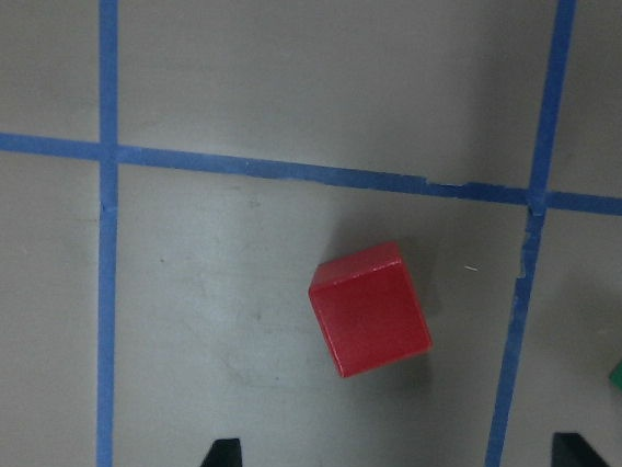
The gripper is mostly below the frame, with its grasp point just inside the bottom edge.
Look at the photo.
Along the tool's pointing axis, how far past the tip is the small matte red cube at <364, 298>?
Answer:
Around 8.1 centimetres to go.
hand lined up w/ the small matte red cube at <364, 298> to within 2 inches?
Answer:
Yes.
